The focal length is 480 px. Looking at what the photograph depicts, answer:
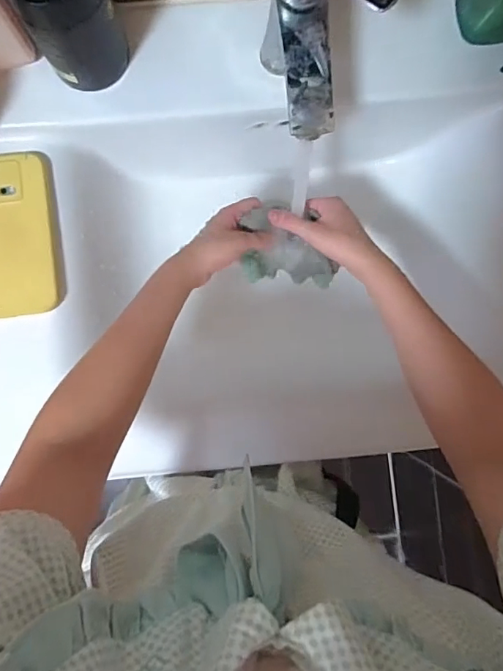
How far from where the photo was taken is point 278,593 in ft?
0.869

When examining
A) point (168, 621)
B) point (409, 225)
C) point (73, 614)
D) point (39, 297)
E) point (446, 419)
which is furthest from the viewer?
point (409, 225)

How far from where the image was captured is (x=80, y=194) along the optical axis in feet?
1.752

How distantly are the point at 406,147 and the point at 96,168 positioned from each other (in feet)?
1.276

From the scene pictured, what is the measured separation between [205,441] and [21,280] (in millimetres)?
260

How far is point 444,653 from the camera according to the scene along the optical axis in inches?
10.40

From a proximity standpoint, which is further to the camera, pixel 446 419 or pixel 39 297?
pixel 39 297

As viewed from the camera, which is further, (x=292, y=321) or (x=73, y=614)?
(x=292, y=321)

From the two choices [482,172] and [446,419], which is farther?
[482,172]

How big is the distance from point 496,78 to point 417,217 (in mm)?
177

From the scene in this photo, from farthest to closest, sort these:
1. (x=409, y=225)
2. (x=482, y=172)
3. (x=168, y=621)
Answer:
(x=409, y=225), (x=482, y=172), (x=168, y=621)

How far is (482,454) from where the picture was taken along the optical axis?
400 mm

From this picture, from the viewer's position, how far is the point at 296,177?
1.579 ft

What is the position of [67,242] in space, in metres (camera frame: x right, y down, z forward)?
(-0.205, -0.108, 0.513)

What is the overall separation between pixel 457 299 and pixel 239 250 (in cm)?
31.0

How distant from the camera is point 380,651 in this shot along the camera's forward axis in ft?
0.847

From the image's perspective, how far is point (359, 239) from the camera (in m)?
0.483

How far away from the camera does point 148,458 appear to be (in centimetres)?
50.0

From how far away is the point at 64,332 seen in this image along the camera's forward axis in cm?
51.6

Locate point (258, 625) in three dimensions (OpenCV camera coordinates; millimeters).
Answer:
(1, 126, 228)

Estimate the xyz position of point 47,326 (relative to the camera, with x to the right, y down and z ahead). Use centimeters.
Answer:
(-22.3, -1.5, 50.9)

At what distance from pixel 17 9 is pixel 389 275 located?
39.9 cm

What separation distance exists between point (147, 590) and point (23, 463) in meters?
0.119
